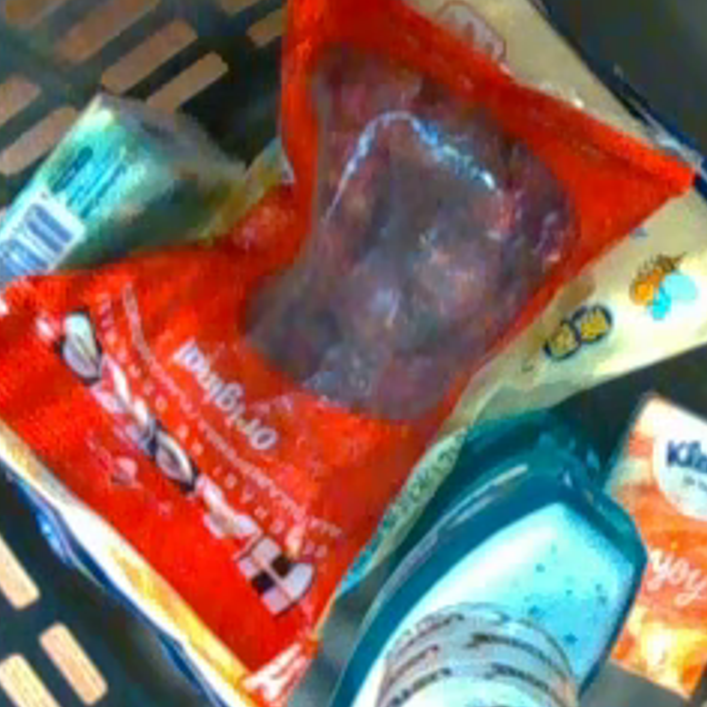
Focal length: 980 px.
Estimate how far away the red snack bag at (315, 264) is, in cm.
22.5
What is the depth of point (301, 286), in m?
0.21
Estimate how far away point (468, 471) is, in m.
0.26
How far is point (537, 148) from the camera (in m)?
0.22
